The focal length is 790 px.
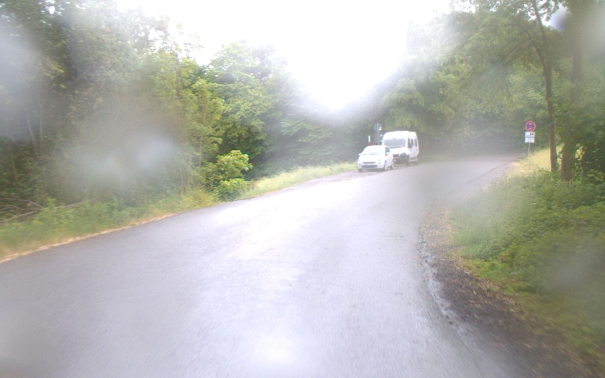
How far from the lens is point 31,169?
24876 millimetres

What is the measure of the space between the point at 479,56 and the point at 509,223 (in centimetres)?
1018

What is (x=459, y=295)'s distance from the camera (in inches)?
363

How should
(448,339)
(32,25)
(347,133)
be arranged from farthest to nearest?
(347,133) → (32,25) → (448,339)

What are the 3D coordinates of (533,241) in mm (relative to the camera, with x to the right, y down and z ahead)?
(3227, 692, 11203)

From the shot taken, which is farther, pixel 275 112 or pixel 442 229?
pixel 275 112

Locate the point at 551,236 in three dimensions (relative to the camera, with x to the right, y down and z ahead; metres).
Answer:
(3.73, 0.67, 12.03)

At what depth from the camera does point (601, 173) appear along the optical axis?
15.0 meters

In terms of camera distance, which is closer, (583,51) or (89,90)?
(583,51)

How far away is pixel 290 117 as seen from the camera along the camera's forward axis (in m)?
79.3

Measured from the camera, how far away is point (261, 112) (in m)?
78.2

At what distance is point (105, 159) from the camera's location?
25.5 metres

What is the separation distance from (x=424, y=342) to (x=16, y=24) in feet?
64.2

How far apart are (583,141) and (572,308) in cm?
695

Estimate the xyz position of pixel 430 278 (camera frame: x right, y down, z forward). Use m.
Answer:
(1.71, 1.13, 10.63)

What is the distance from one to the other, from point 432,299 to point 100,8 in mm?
19560

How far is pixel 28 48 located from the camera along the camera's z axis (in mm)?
23527

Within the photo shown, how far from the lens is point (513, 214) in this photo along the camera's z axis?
14.2m

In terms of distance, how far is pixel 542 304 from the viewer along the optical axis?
909 centimetres

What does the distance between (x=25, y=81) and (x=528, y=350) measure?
19602 millimetres

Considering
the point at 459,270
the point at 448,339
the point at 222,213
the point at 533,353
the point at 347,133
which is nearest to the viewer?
the point at 533,353

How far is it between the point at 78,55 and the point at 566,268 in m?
18.3

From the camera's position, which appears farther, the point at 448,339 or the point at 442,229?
the point at 442,229
